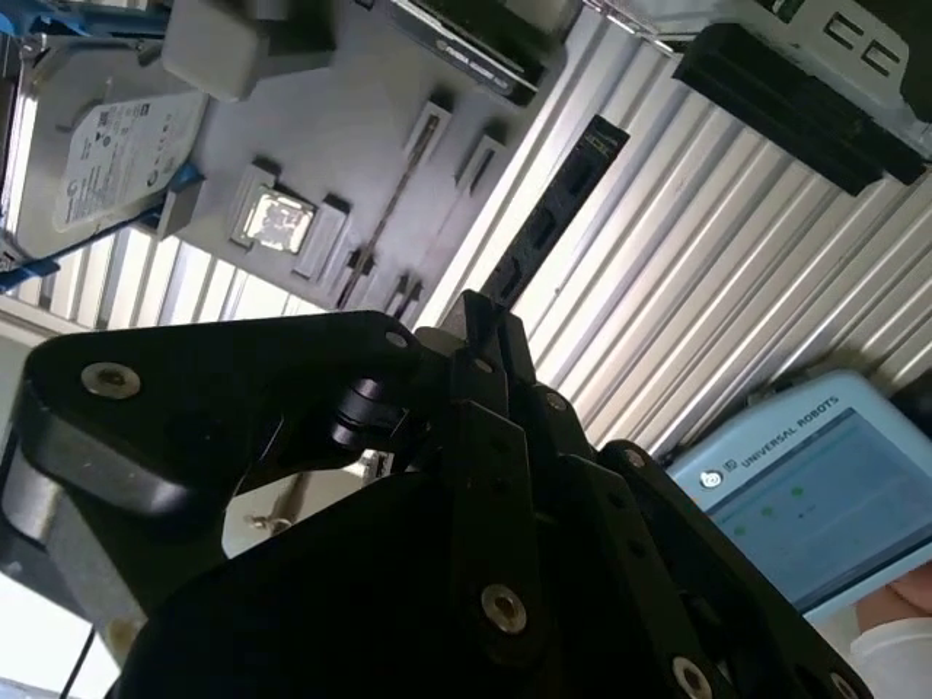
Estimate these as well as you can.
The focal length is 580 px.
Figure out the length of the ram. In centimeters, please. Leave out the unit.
5.1

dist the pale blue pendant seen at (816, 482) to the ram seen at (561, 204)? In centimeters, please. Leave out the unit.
40.3

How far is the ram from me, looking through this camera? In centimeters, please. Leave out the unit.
14.1

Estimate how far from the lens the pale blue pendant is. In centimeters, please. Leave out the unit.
43.3

